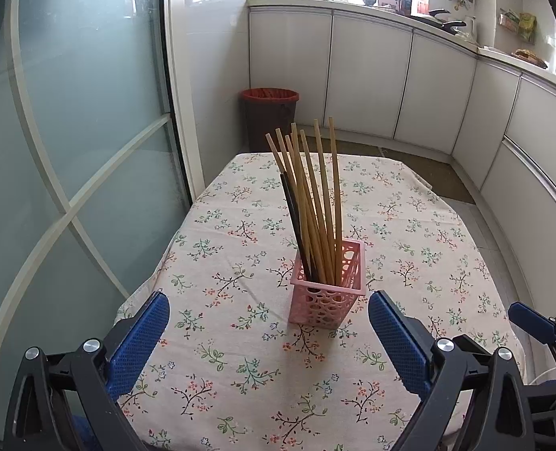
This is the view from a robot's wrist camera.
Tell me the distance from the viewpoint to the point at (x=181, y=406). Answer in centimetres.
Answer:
Roughly 21.4 centimetres.
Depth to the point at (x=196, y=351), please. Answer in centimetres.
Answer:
The camera is 27.1 centimetres from the point at (x=196, y=351).
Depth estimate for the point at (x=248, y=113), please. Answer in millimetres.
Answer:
Somewhere near 1007 millimetres.
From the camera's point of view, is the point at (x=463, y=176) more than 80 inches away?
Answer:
No.
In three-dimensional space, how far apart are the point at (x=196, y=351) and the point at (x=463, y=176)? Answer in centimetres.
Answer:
Best guess: 146.4 centimetres.
